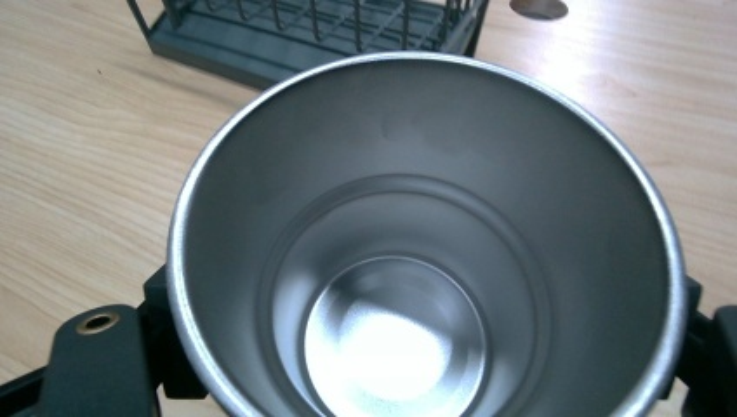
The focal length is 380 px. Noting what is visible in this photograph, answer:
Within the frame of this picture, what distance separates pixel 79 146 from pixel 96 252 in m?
0.087

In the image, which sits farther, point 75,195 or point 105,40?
point 105,40

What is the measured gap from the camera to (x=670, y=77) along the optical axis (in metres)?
0.269

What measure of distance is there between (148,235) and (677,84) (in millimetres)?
355

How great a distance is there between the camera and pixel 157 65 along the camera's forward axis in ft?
0.935

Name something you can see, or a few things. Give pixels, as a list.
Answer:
- steel cup (418, 252)

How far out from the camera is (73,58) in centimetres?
29.4

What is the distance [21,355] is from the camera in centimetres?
16.2

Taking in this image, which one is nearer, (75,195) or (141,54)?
(75,195)

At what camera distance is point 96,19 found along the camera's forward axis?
32.8 centimetres

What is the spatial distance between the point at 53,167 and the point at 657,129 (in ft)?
1.228

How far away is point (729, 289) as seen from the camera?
173 millimetres

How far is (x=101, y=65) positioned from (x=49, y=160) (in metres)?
0.099

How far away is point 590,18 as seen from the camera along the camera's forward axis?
320mm

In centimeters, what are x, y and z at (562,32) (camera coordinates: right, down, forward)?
(16.0, -14.5, 30.7)

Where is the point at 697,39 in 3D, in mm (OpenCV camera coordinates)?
(263, -136, 298)

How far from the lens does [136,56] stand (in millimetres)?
293
